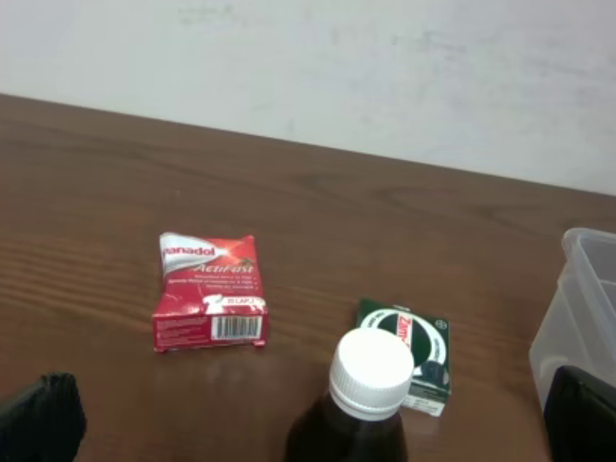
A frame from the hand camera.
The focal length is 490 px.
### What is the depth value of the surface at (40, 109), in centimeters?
60.0 cm from the camera.

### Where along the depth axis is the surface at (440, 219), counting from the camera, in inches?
Around 20.0 in.

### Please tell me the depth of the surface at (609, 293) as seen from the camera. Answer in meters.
I'd say 0.332 m.

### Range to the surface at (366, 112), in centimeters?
The surface at (366, 112) sits about 57.8 cm away.

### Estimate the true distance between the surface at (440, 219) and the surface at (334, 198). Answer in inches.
They're about 4.4 in apart.

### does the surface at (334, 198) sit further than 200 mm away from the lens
yes

